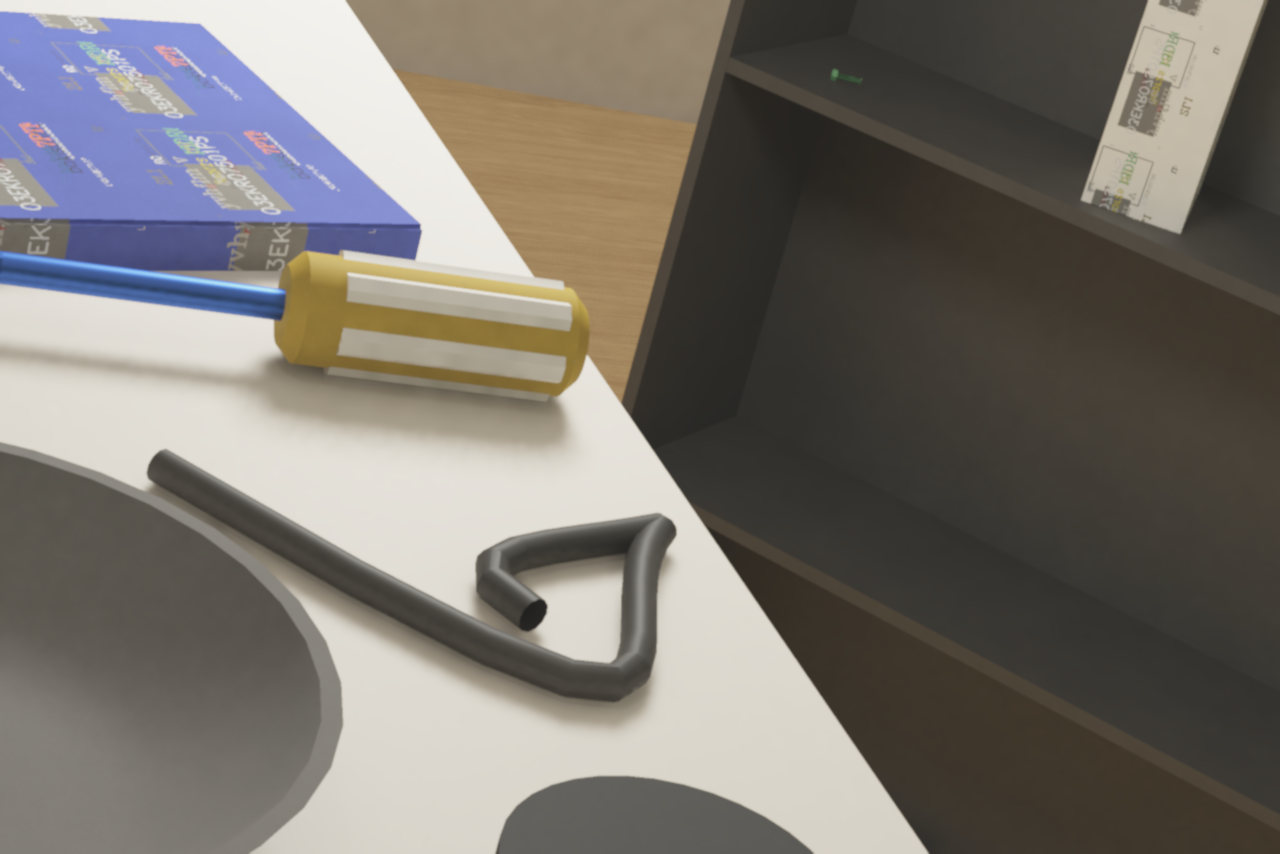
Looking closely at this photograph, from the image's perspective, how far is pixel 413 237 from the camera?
1.823ft

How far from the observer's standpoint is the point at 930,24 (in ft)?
5.665

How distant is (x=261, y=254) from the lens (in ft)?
1.764

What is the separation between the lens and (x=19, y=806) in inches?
13.61

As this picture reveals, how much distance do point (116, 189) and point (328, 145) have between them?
0.067 meters

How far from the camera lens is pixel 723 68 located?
164.2cm

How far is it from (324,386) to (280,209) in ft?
0.203

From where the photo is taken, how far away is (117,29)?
0.622 meters

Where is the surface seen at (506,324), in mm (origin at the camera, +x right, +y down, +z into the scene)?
(-25, -20, 500)

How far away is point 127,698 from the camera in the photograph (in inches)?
14.65

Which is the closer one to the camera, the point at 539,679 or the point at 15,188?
the point at 539,679

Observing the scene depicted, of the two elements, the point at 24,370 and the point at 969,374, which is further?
the point at 969,374

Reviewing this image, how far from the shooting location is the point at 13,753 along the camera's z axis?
35.6cm

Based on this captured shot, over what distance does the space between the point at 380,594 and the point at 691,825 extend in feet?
0.661

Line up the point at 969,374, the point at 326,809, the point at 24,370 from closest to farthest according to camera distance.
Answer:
the point at 326,809, the point at 24,370, the point at 969,374

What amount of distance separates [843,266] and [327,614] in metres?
1.403

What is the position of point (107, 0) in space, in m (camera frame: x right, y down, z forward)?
(-0.137, -0.110, 0.675)

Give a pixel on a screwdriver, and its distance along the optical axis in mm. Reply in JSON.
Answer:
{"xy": [372, 317], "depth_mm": 492}
